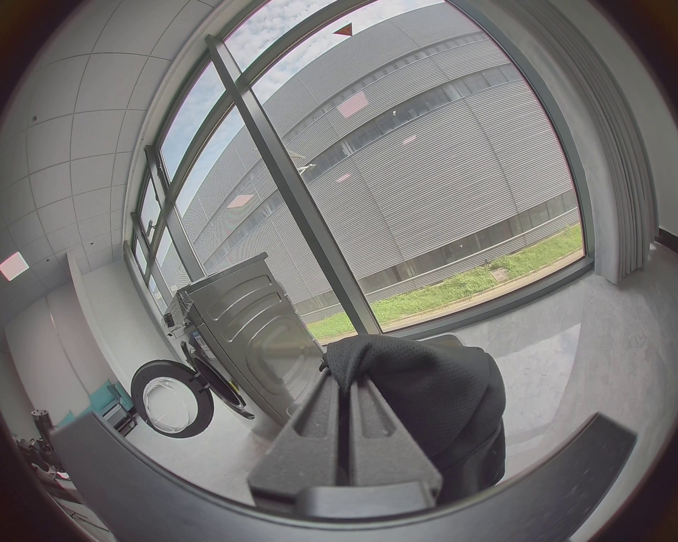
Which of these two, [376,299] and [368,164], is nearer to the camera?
[368,164]

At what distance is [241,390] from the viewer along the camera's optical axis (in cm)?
47.7

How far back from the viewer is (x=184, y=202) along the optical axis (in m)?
1.465

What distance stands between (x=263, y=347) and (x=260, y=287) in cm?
22.6

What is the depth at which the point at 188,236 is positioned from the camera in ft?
5.268

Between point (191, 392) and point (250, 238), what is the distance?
3.415ft

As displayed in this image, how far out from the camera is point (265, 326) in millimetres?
635

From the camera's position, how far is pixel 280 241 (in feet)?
3.772

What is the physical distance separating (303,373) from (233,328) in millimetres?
341

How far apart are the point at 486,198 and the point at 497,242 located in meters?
0.223

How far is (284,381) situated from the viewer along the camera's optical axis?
0.603m

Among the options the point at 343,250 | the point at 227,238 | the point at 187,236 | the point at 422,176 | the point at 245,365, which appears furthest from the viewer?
the point at 187,236

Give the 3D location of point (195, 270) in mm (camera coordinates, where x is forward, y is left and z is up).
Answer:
(1582, 1480, -7)

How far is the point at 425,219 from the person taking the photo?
0.814 metres

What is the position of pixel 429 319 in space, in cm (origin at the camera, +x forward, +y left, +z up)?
(98.8, -52.5, -28.9)

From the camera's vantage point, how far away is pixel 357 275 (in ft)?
3.495

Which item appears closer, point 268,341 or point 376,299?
point 268,341

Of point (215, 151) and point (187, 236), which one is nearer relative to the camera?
point (215, 151)

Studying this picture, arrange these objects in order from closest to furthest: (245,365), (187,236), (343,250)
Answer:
(245,365) < (343,250) < (187,236)

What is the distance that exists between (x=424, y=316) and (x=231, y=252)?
1514 millimetres

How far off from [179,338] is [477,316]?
139.7 cm

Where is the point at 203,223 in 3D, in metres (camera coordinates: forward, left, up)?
(1.434, 1.264, 0.430)

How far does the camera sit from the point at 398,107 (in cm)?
65.2
